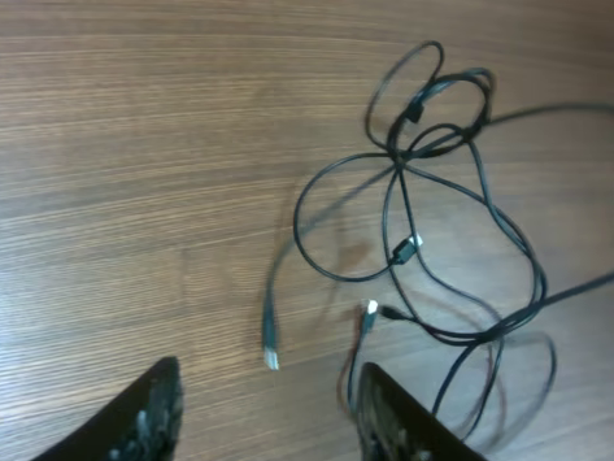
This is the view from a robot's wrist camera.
Can you tell how far pixel <88, 53> is from the camera (centimeters)?
=> 32.0 cm
Can you tell how far pixel <31, 85> is from the camera (centimeters)?
=> 30.0 cm
Can you tell how far pixel <98, 164> is from the camera (centimeters)?
=> 30.7 cm
Can you tell how far pixel <95, 279> is from the camera (centimeters)?
=> 29.2 cm
Can you tell how far pixel <210, 138> is from the camera (centimeters)?
=> 34.4 cm
Can you tell how far pixel <112, 44> is from the camera (centimeters)?
=> 32.8 cm
